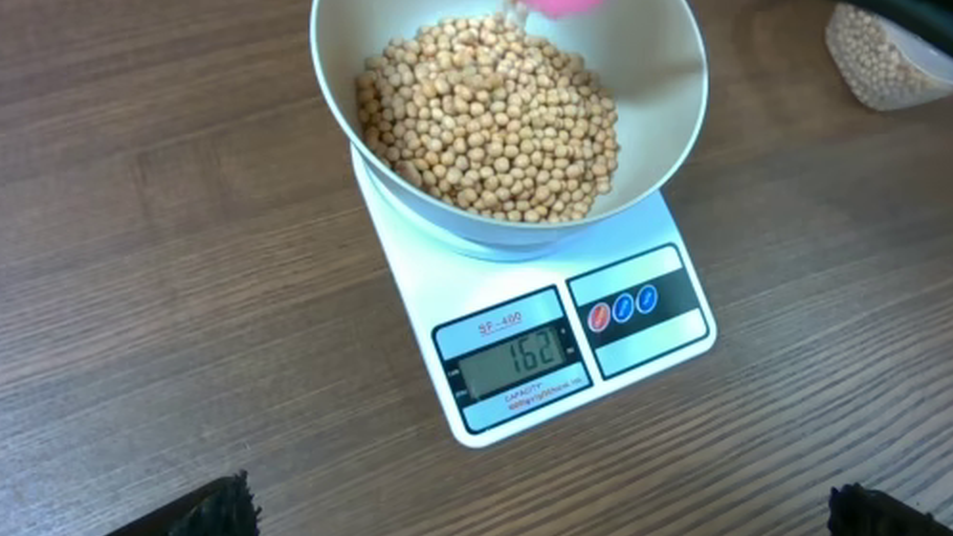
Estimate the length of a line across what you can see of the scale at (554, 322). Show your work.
Physical size ≈ 14.9 cm
Edges: (404, 303), (663, 203)
Size in pixels = √((663 - 404)² + (303 - 203)²) = 278 px
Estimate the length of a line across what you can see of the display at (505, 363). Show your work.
Physical size ≈ 5.1 cm
Edges: (466, 381), (559, 341)
Size in pixels = √((559 - 466)² + (381 - 341)²) = 101 px
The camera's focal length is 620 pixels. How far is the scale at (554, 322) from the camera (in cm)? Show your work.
Distance = focal length · physical size / size in pixels = 620 · 14.9 / 278 = 33.2 cm
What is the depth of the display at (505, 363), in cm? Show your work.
Distance = focal length · physical size / size in pixels = 620 · 5.1 / 101 = 31.3 cm
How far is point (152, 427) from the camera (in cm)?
28.1
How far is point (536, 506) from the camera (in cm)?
30.9
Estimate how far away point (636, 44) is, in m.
0.313
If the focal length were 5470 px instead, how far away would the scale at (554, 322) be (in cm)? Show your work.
Distance = focal length · physical size / size in pixels = 5470 · 14.9 / 278 = 293.2 cm
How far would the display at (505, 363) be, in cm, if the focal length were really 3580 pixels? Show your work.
Distance = focal length · physical size / size in pixels = 3580 · 5.1 / 101 = 180.8 cm
